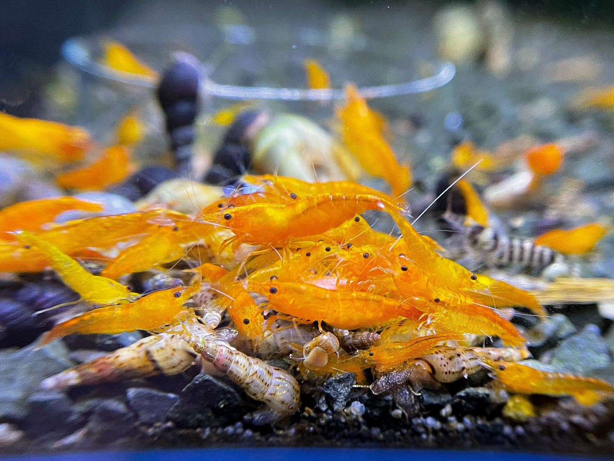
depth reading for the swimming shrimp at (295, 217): 46 millimetres.
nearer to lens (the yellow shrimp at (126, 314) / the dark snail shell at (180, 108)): The yellow shrimp.
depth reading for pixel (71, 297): 45 millimetres.
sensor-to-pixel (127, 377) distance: 39 millimetres.
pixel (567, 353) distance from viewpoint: 42 millimetres.
